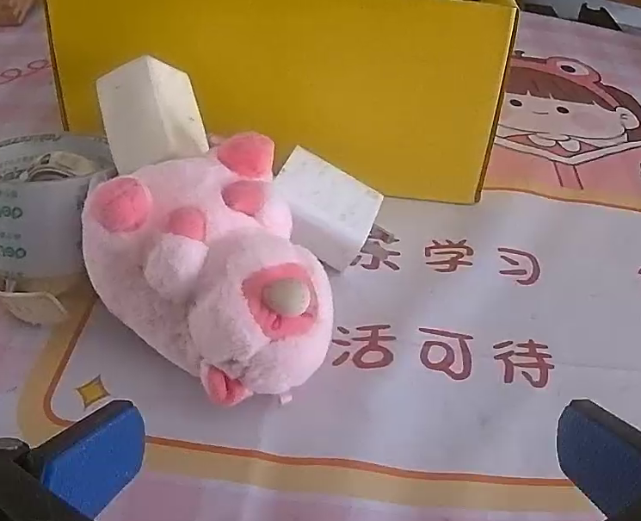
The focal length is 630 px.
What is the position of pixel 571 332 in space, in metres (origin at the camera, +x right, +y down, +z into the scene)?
(0.118, 0.034, 0.286)

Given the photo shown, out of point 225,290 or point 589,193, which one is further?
point 589,193

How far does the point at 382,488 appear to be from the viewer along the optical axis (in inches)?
8.85

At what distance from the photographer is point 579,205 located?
1.187 ft

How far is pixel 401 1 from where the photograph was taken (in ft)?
0.92

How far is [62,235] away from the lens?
10.31 inches

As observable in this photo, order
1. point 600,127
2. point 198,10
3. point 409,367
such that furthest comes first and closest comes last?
point 600,127 → point 198,10 → point 409,367

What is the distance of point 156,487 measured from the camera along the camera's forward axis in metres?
0.22

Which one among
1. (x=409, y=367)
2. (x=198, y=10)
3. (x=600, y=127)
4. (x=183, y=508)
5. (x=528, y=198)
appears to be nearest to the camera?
(x=183, y=508)

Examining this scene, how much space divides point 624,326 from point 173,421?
0.698ft

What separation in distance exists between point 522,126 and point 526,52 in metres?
0.14

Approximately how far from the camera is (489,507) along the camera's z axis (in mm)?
219

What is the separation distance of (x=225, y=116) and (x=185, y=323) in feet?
0.47

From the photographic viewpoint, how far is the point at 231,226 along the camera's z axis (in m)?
0.23

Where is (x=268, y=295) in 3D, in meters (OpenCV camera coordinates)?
(-0.018, 0.012, 0.221)

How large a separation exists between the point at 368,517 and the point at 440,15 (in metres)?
0.22

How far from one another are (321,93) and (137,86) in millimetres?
96

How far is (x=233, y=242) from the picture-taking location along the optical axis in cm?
22.8

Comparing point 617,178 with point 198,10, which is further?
point 617,178

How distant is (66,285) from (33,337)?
0.093 feet

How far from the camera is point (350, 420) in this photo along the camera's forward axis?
0.811 feet

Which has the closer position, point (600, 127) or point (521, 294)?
point (521, 294)

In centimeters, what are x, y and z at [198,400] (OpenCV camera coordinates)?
(-4.9, 5.6, 25.1)
